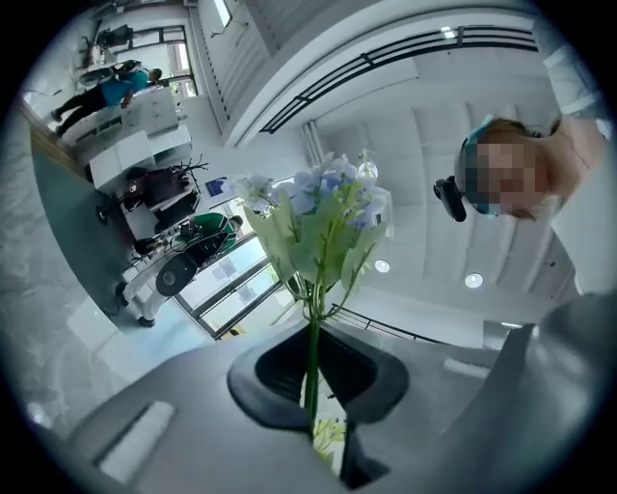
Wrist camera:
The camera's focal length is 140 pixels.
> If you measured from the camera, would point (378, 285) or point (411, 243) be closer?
Pretty sure it's point (411, 243).
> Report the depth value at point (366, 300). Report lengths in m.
Depth: 5.11 m.
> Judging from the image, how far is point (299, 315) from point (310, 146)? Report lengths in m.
Approximately 4.91 m.
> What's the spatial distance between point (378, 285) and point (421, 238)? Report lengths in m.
Estimated: 2.44 m.
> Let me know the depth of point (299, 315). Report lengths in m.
That's 4.15 m.
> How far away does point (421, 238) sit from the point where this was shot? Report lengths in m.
Around 4.11 m.
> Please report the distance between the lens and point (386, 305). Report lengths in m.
Depth: 4.64 m.
